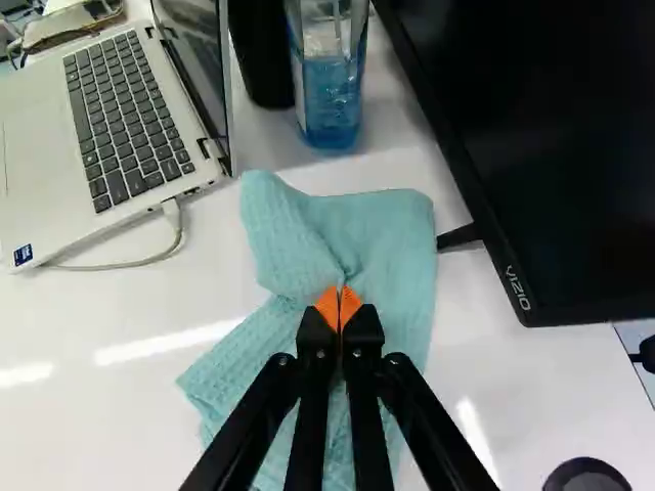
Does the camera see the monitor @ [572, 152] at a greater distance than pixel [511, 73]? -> no
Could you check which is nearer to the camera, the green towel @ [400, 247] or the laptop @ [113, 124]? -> the green towel
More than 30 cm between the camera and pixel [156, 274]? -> no
